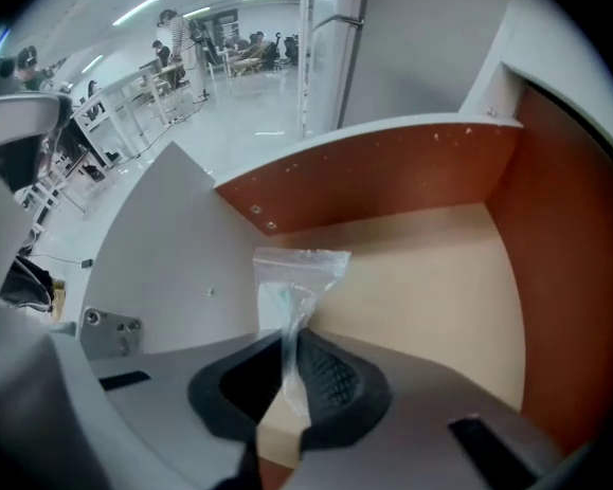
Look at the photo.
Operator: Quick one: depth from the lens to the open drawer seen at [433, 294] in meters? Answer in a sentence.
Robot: The camera is 0.117 m from the open drawer seen at [433, 294].
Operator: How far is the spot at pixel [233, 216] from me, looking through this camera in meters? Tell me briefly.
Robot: 0.158 m from the camera.
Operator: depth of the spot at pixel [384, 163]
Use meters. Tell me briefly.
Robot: 0.104 m.
